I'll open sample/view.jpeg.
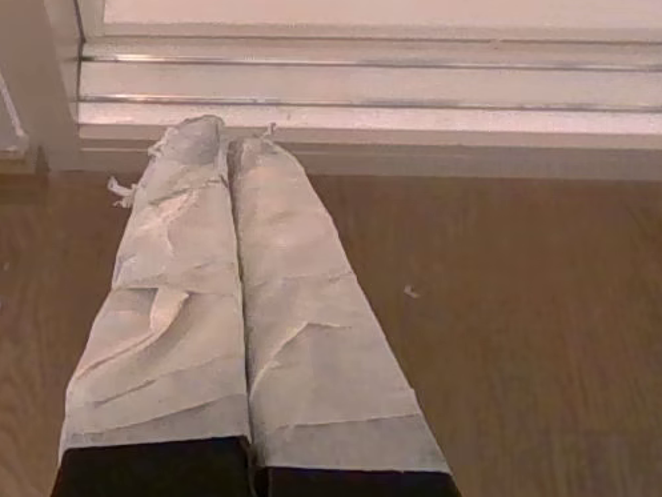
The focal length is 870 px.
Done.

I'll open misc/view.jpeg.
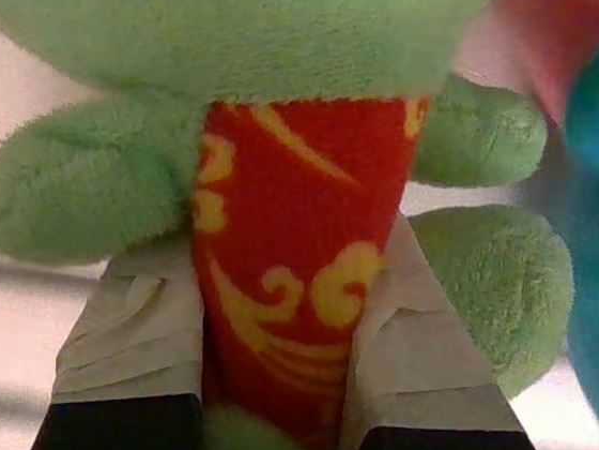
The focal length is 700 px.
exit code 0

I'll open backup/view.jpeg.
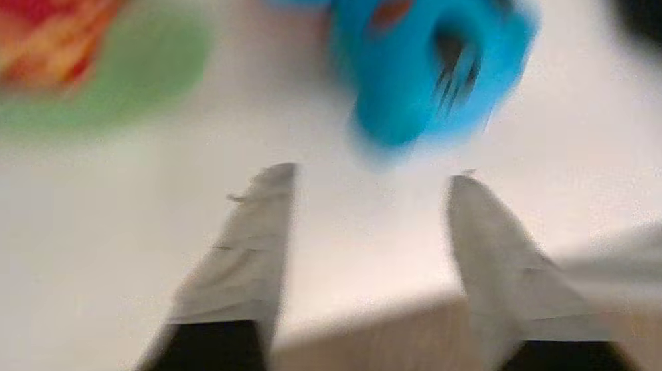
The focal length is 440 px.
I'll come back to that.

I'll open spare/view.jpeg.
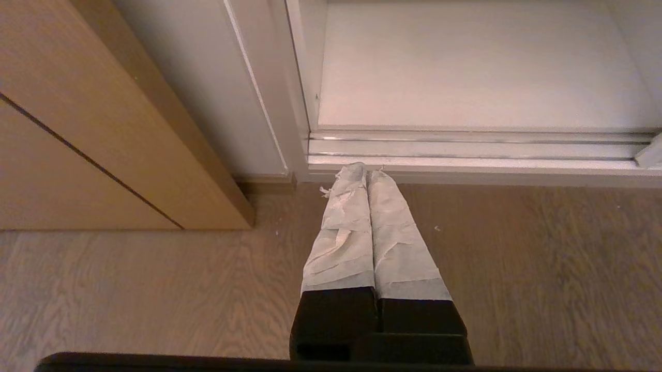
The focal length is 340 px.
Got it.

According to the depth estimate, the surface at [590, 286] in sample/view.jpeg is 0.812 meters from the camera.
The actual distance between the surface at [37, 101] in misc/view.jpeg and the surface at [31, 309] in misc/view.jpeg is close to 0.060 meters.
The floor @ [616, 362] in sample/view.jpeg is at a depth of 0.789 meters.
